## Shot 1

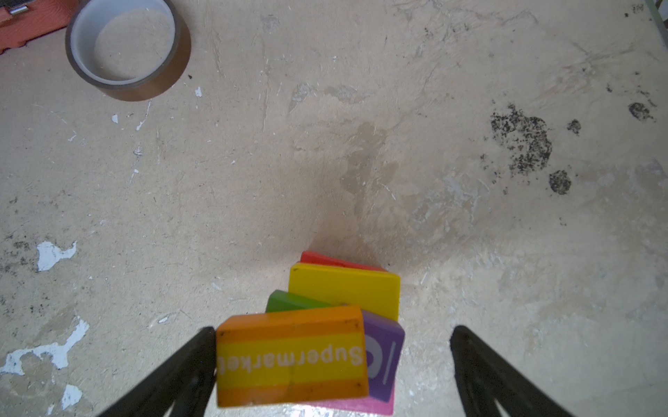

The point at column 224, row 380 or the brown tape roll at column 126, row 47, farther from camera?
The brown tape roll at column 126, row 47, I'd say.
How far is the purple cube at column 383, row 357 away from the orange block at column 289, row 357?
That's roughly 4.4 cm.
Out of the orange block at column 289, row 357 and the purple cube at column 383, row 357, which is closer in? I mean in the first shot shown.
the orange block
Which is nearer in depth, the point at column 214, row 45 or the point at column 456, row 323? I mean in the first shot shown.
Looks like the point at column 456, row 323.
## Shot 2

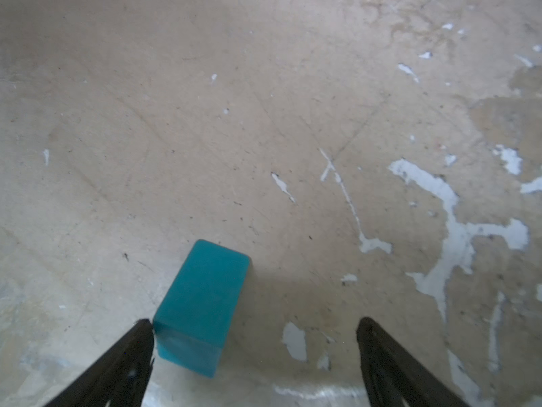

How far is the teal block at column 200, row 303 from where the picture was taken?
The depth is 9.3 cm.
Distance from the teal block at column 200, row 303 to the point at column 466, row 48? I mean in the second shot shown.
It's about 18.2 cm.
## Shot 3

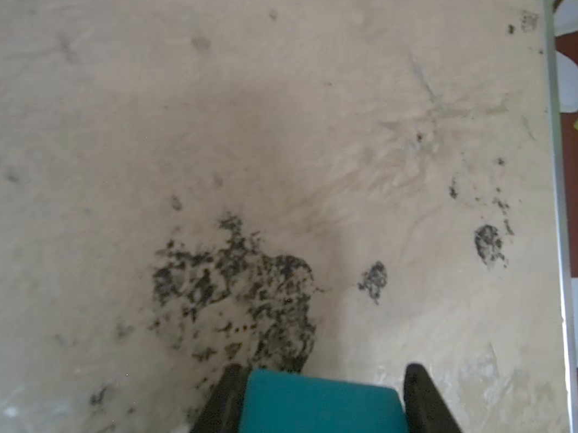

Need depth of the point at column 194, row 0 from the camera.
It's roughly 9.9 cm from the lens.
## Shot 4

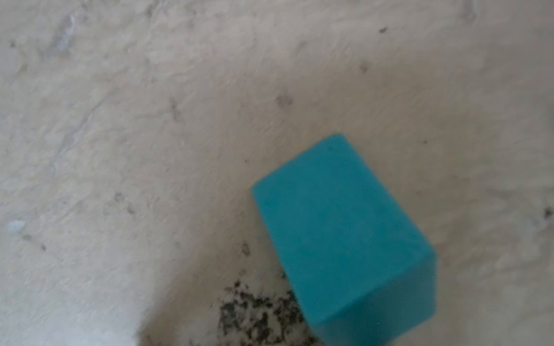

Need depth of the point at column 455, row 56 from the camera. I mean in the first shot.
20.7 cm.
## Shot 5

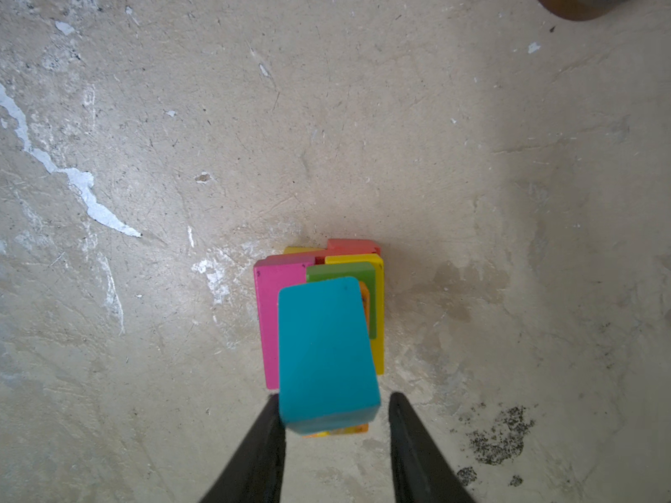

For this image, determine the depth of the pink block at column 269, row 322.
It's about 13.6 cm away.
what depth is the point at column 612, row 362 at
The camera is 23.6 cm from the point at column 612, row 362.
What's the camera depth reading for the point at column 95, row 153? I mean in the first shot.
Maybe 19.2 cm.
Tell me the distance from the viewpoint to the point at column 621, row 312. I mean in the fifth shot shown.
Its depth is about 22.8 cm.
